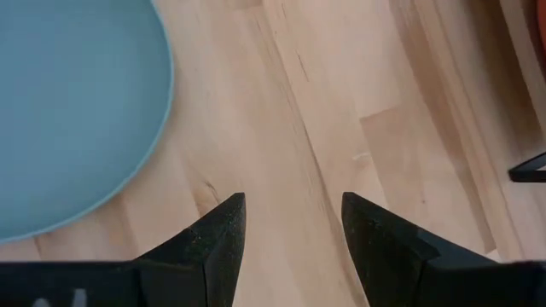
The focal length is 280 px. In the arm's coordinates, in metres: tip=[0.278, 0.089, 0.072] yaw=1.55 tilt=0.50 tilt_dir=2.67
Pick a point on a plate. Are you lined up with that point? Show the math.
Plate: at (69, 111)
Going straight down, the gripper lands at: (258, 191)
Error right in the image ≈ -0.118 m
Error up in the image ≈ 0.050 m
Image right, in the arm's axes = (cos(yaw), sin(yaw)) = (cos(1.55), sin(1.55)) = (0.021, 1.000)
Image up, in the arm's axes = (-sin(yaw), cos(yaw)) = (-1.000, 0.021)
Move = error right * image right + error up * image up = -0.118 * (0.021, 1.000) + 0.050 * (-1.000, 0.021) = (-0.052, -0.117) m
Goal = tip + move = (0.278, 0.089) + (-0.052, -0.117) = (0.226, -0.028) m
Distance to move = sqrt((-0.052)^2 + (-0.117)^2) = 0.128 m
Lined up (within 0.02 m)? 0.128 >= 0.02, so no
